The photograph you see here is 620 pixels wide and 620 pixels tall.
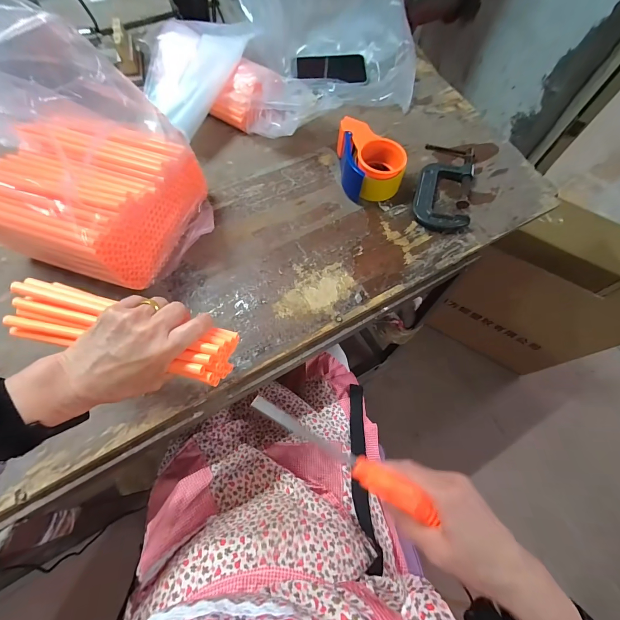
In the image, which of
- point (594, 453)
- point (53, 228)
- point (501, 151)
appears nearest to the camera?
point (53, 228)

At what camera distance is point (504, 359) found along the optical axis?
113.7 centimetres

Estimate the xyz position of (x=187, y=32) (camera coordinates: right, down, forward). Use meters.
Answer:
(-0.221, -0.504, 0.579)

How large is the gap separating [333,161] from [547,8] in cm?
109.7

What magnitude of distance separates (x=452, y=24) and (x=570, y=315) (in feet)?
4.140

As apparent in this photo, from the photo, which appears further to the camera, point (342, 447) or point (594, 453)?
point (594, 453)

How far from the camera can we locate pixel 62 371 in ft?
0.850

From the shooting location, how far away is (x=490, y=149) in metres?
0.610

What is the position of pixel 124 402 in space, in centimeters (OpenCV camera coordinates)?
(-23.9, 11.9, 41.1)

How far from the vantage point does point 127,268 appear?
1.384ft

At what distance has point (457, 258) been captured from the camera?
0.508 m

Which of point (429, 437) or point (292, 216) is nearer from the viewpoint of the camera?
point (292, 216)

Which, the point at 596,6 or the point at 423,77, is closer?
the point at 423,77

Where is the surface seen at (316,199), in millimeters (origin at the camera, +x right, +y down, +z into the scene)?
(11, -191, 551)

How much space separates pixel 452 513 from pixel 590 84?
1.527 metres

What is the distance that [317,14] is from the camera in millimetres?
653

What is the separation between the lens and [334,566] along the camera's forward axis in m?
0.327

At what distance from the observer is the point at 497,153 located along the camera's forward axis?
0.605m

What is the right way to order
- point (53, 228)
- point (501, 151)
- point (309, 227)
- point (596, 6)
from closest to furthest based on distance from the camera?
point (53, 228) → point (309, 227) → point (501, 151) → point (596, 6)

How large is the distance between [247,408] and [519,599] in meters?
0.437

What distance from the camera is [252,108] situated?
1.863 ft

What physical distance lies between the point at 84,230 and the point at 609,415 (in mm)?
1629

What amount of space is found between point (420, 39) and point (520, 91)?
542 millimetres
